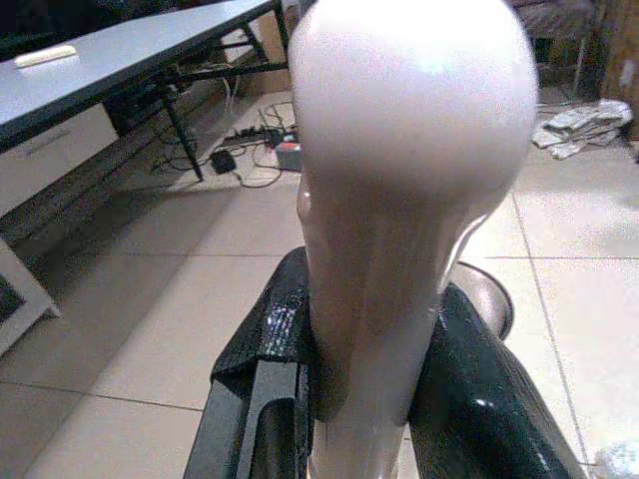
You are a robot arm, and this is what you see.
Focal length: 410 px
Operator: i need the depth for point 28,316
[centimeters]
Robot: 114.4 cm
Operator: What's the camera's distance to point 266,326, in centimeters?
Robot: 6.3 cm
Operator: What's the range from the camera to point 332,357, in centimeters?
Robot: 6.4 cm
